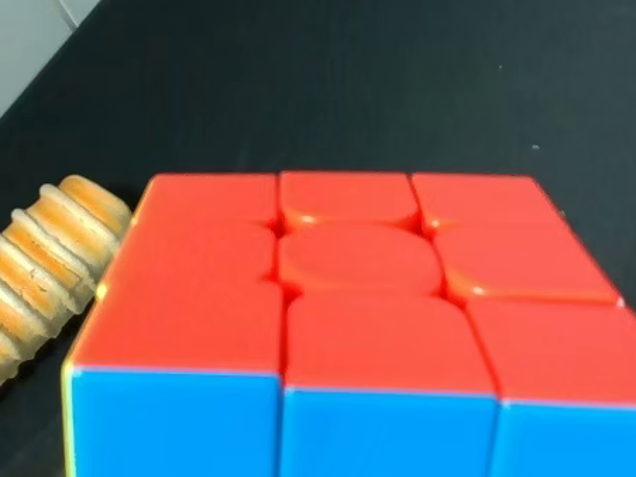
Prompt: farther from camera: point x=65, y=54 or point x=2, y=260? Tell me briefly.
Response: Comparing point x=2, y=260 and point x=65, y=54, the more distant object is point x=65, y=54.

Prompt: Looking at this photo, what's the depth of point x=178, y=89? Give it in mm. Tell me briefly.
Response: From the lens, point x=178, y=89 is about 483 mm away.

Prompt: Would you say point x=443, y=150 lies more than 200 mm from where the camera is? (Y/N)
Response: Y

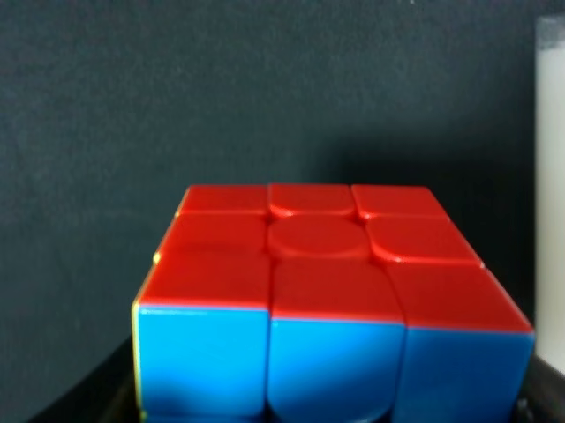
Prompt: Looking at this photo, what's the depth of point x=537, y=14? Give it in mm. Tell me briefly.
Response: From the lens, point x=537, y=14 is about 232 mm away.

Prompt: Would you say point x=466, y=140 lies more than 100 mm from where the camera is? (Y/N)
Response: Y

